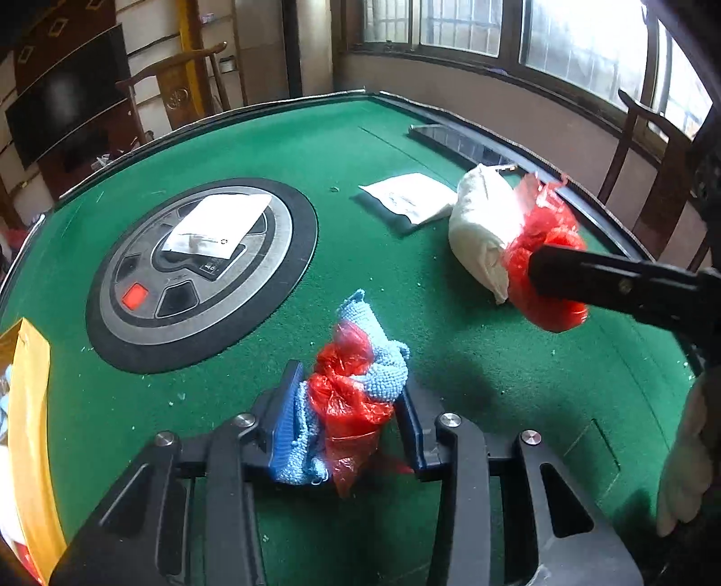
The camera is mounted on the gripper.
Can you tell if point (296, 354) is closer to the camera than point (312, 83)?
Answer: Yes
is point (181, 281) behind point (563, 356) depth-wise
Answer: Yes
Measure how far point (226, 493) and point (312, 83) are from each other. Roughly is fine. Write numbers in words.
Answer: Two hundred fourteen centimetres
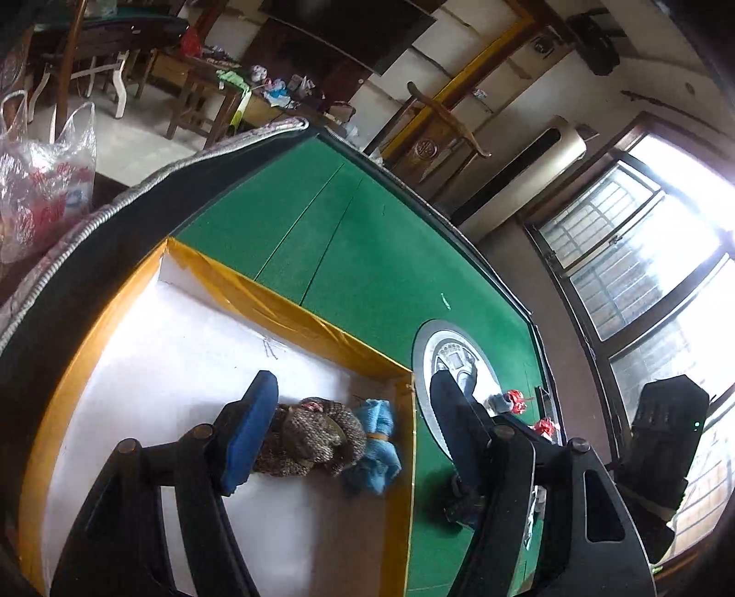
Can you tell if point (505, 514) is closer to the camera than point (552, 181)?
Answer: Yes
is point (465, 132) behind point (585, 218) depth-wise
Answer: No
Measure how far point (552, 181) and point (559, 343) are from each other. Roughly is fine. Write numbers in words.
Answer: One hundred thirty centimetres
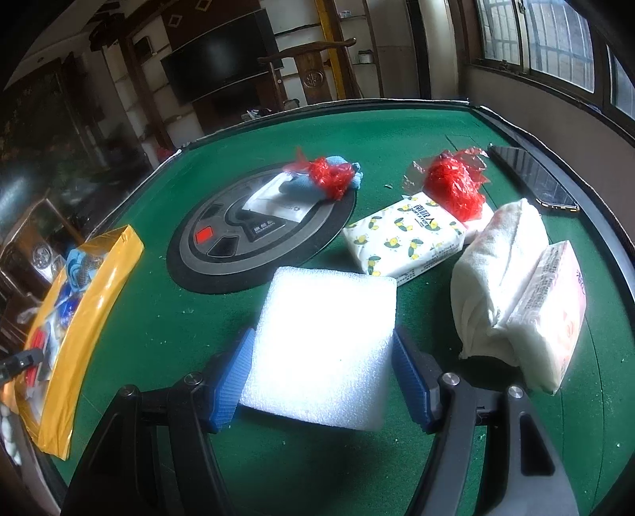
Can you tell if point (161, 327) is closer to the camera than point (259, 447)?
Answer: No
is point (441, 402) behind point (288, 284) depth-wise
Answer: No
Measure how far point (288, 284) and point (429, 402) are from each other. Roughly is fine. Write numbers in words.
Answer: Nine centimetres
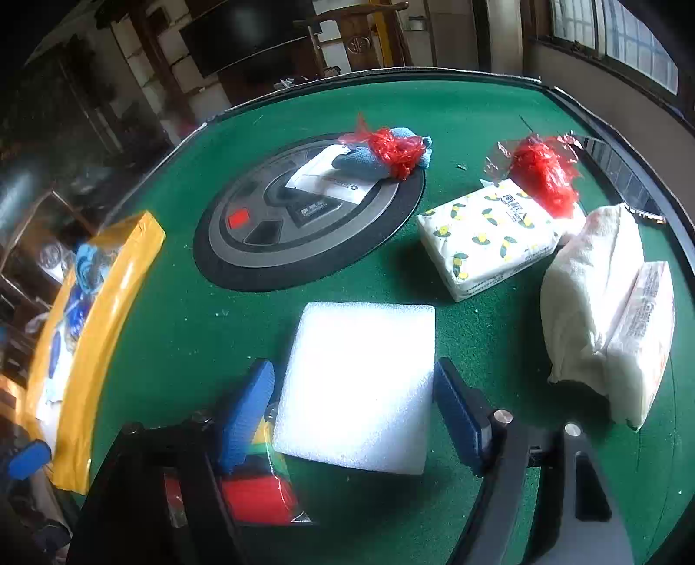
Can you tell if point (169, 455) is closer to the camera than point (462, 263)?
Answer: Yes
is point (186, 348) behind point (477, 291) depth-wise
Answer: Yes
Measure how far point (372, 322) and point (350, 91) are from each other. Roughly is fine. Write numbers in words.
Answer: Forty-eight centimetres
